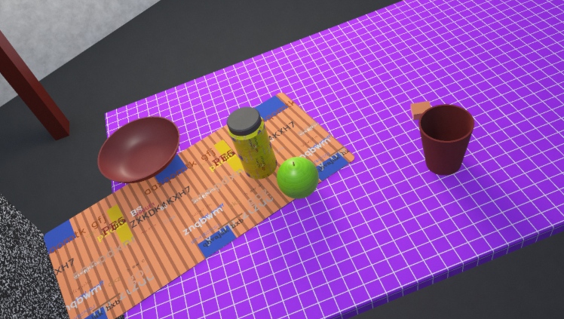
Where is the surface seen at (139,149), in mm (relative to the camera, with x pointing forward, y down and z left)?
(1005, -20, 295)

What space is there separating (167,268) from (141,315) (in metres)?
0.083

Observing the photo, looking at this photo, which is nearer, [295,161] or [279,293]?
[279,293]

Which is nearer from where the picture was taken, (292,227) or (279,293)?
(279,293)

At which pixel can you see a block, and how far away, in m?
[419,108], 0.906 m

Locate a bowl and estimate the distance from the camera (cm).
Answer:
(139, 149), 100.5 cm

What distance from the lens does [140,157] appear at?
0.988 metres

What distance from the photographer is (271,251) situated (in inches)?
31.22

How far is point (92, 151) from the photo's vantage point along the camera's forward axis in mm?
2402

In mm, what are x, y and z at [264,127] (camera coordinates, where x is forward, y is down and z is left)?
(821, -54, 30)

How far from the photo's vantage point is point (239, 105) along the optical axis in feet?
3.405

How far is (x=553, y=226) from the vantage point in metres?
0.725

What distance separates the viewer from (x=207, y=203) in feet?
2.893

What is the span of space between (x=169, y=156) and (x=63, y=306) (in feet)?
2.078

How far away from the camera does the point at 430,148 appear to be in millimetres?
773

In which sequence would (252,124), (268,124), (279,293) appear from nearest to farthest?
1. (279,293)
2. (252,124)
3. (268,124)

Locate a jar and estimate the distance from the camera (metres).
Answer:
(252,142), 0.813 metres

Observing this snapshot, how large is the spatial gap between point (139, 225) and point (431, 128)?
1.771 feet

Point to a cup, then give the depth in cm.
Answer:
(445,129), 82.0 cm

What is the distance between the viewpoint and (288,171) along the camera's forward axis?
80.6 cm

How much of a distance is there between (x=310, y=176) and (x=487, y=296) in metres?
1.057
